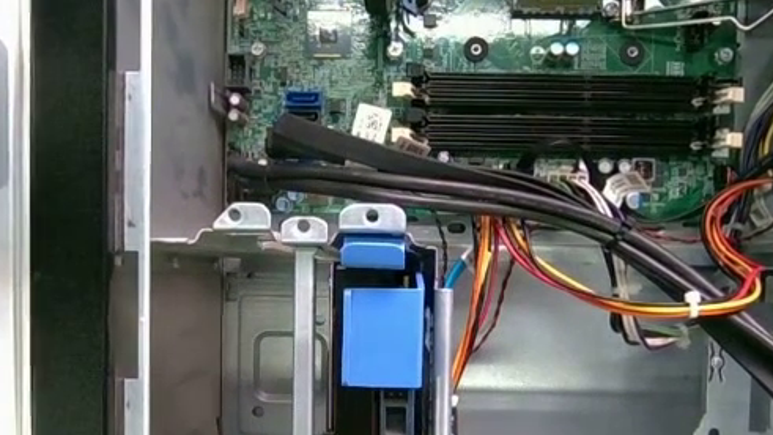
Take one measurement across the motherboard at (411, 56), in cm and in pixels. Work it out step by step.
Actual span ≈ 24.6 cm
Edges: (229, 49), (735, 69)
Span in pixels = √((735 - 229)² + (69 - 49)²) = 506 px
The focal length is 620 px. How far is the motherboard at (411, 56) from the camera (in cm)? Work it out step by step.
Depth = focal length · actual span / span in pixels = 620 · 24.6 / 506 = 30.1 cm
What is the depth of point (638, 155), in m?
0.30
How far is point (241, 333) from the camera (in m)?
0.32
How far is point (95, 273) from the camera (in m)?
0.15
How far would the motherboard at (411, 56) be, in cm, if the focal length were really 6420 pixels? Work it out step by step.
Depth = focal length · actual span / span in pixels = 6420 · 24.6 / 506 = 312.1 cm
